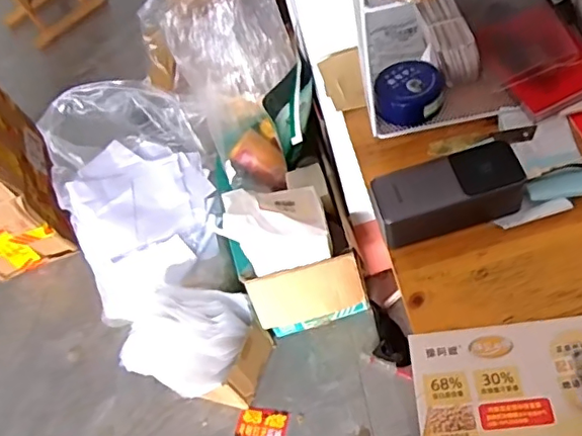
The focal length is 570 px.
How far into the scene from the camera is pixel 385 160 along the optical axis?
1.951 ft

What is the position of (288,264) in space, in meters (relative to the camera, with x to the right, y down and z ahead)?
(-0.001, 0.074, 0.878)

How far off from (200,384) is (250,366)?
0.485ft

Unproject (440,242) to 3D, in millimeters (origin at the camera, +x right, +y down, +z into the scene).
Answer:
(138, 23, 516)

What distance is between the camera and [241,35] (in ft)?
3.305

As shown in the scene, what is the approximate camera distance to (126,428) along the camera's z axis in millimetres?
1010

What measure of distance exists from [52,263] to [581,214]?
1.101 m

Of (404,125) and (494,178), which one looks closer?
(494,178)

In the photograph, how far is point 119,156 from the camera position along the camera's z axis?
3.460ft

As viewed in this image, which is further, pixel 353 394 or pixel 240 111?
pixel 240 111

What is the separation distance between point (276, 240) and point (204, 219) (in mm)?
212

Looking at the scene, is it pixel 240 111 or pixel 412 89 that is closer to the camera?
pixel 412 89

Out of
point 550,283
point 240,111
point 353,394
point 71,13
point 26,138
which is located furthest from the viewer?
point 71,13

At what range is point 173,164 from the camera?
1027mm

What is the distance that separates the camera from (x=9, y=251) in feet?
3.891

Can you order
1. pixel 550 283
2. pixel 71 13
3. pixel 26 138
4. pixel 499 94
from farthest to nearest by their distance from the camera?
pixel 71 13
pixel 26 138
pixel 499 94
pixel 550 283

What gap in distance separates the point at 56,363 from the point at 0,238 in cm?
27.3

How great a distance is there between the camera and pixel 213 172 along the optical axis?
3.392ft

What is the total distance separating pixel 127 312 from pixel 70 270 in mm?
315

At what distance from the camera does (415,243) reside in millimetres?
518

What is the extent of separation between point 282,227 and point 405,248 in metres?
0.326

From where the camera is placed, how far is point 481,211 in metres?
0.518

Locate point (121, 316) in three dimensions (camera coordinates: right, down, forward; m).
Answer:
(-0.312, 0.186, 1.070)
